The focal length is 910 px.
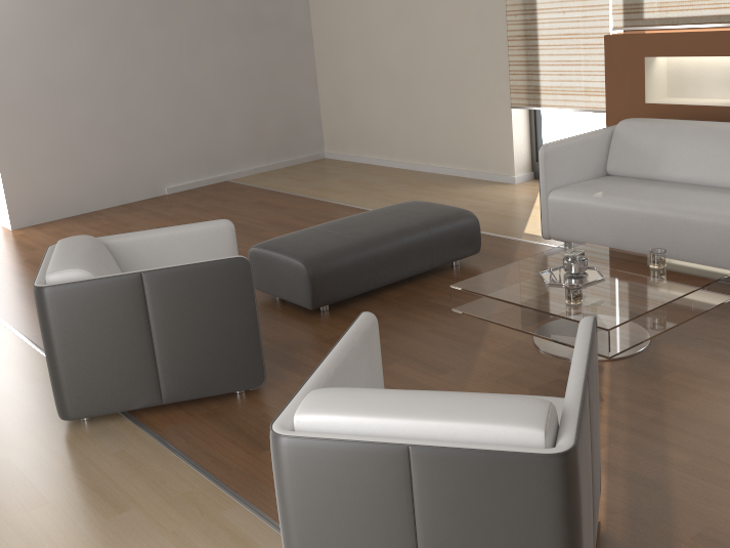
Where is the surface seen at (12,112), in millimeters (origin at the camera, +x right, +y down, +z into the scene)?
(-3003, -1378, 7551)

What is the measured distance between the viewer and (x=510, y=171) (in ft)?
25.0

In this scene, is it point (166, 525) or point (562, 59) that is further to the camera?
point (562, 59)

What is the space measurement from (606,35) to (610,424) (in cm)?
374

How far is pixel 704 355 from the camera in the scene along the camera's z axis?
4065 mm

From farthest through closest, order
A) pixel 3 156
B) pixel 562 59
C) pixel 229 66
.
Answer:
pixel 229 66 > pixel 3 156 > pixel 562 59

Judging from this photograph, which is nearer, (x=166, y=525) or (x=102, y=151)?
(x=166, y=525)

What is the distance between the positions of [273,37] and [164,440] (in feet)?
20.1

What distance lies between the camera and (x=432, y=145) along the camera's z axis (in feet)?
27.2

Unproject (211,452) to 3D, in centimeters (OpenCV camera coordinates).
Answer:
(-61, 70, 360)

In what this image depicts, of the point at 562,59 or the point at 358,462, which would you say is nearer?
the point at 358,462

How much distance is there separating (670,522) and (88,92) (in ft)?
21.4

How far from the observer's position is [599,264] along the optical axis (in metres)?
4.44

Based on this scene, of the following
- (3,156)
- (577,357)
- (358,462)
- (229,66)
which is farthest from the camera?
(229,66)

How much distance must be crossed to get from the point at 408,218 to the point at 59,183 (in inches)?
154

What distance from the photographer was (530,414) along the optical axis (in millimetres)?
2163

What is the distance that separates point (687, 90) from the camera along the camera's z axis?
250 inches

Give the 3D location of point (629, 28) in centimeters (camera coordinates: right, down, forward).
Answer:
(184, -171, 636)

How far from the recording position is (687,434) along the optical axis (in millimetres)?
3425

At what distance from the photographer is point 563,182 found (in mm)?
5742

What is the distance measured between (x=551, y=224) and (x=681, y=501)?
2.87m

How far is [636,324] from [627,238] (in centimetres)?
137

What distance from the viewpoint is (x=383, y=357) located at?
4.35 meters
